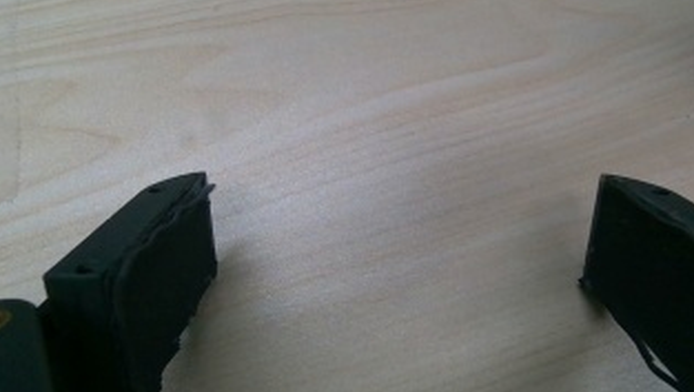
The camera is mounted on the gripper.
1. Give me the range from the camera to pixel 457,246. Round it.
11 cm.
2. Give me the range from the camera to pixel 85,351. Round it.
6 cm.
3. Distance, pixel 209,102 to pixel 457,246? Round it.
7 cm.
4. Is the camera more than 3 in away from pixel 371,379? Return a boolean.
True
